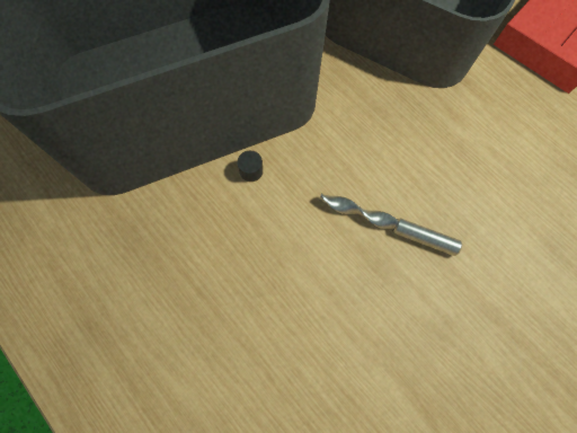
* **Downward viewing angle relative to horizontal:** 72 deg
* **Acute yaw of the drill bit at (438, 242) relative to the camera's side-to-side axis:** 22 deg
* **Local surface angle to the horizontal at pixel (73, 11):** 90 deg
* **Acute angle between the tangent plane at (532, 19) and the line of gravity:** 90 deg
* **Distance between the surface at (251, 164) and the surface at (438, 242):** 4.8 inches
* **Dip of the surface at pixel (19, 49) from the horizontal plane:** 90 deg
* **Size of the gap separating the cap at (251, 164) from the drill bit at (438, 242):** 1.6 inches
